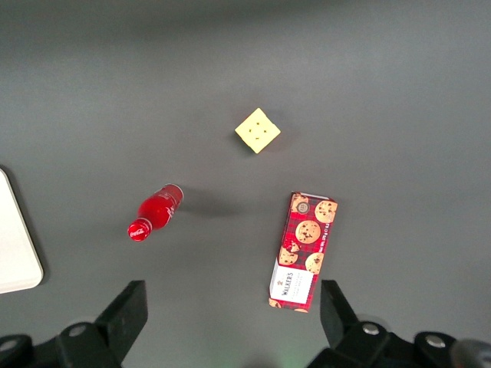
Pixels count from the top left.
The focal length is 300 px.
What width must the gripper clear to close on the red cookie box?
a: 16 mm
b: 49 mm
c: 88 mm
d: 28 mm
c: 88 mm
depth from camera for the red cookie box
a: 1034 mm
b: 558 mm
b: 558 mm
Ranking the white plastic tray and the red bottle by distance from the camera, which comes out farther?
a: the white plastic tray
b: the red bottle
a: the white plastic tray
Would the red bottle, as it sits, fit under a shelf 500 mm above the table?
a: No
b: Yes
b: Yes
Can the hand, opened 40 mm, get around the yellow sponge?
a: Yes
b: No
b: No
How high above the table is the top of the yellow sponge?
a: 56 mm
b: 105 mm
a: 56 mm
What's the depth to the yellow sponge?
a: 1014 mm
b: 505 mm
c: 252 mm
b: 505 mm
